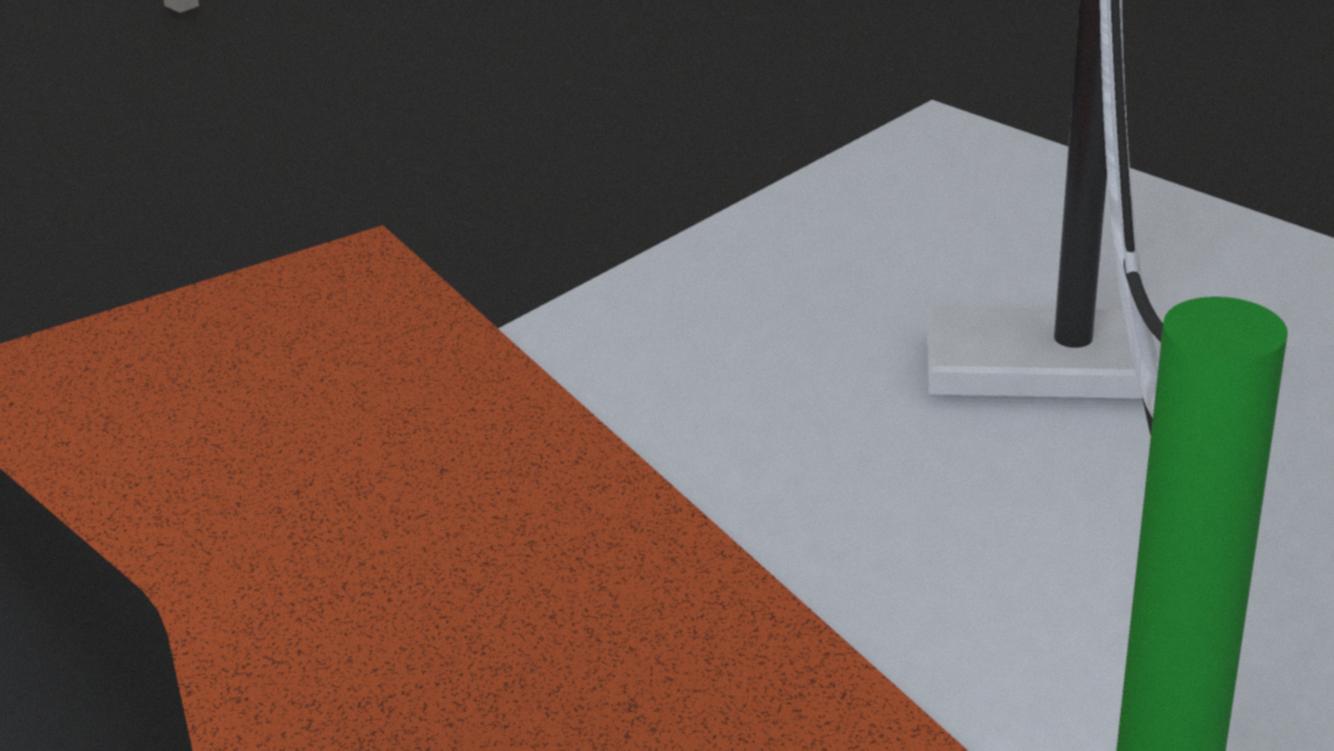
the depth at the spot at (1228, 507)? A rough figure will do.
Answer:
20 inches
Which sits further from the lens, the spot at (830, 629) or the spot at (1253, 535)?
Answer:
the spot at (830, 629)
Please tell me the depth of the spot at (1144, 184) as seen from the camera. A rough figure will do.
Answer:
40 inches
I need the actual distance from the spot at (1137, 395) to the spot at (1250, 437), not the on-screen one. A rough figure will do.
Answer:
14 inches
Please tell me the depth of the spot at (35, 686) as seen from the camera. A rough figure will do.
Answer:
14 inches
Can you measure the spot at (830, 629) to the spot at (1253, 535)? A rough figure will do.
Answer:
9 inches
